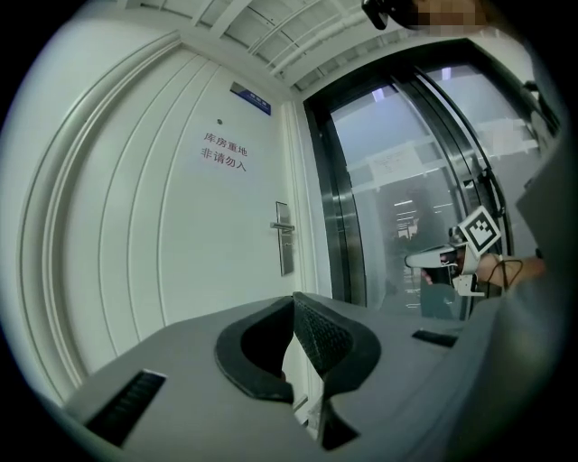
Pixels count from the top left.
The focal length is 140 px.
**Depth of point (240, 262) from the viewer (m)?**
Depth: 0.444 metres.

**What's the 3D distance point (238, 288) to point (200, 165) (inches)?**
Close to 17.1 inches.

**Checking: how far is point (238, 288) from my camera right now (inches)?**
16.5 inches from the camera.

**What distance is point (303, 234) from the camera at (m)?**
About 0.671 metres.

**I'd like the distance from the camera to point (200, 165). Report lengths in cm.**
That's 38.5 centimetres.

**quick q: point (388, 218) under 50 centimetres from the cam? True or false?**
False

